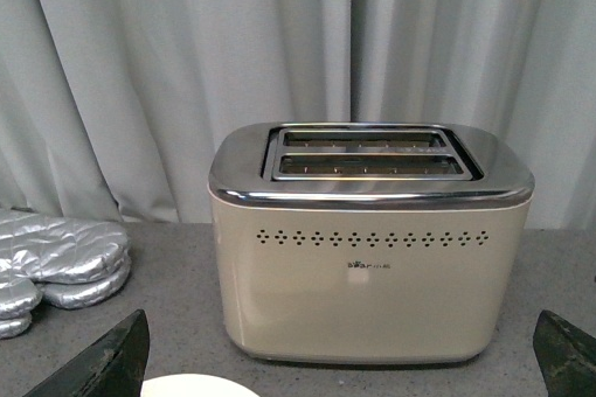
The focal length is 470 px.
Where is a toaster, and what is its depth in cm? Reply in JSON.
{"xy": [367, 236], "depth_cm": 33.0}
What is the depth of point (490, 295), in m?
0.366
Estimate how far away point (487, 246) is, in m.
0.337
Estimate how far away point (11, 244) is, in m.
0.524
